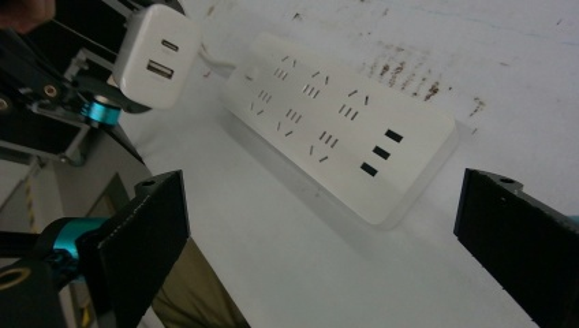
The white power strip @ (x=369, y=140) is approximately 84 mm in width.
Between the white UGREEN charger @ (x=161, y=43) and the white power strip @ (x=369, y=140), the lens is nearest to the white UGREEN charger.
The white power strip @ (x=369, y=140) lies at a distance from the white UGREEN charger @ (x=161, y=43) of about 141 mm.
